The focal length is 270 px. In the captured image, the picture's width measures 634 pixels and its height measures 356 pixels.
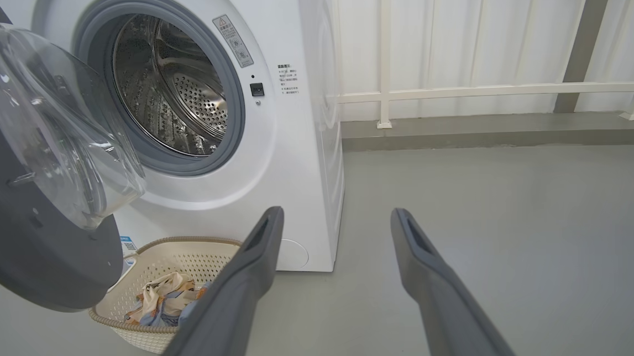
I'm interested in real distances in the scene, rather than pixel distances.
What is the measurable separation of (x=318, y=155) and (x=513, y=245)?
55.6 cm

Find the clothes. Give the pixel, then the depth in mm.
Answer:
[162,297], 573 mm

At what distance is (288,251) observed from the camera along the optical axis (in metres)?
0.630

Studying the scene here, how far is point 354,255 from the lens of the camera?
28.03 inches

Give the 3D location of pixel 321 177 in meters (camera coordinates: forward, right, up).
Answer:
(0.531, 0.010, 0.002)

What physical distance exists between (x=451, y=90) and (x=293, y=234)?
0.969 metres

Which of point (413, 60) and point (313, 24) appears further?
point (413, 60)

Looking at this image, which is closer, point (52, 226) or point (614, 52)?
point (52, 226)

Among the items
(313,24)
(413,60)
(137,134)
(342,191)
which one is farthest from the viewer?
(413,60)

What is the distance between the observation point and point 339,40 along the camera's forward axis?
1130 mm

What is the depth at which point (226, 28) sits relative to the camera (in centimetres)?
42.1

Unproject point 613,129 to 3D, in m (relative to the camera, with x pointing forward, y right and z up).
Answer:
(1.001, 1.181, 0.189)

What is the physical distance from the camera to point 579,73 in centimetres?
104.7

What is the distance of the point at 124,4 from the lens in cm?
41.9

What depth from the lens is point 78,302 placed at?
0.302 meters

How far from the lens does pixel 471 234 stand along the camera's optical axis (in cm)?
72.1

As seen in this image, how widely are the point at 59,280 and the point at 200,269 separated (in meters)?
0.417

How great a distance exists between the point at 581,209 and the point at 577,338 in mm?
448
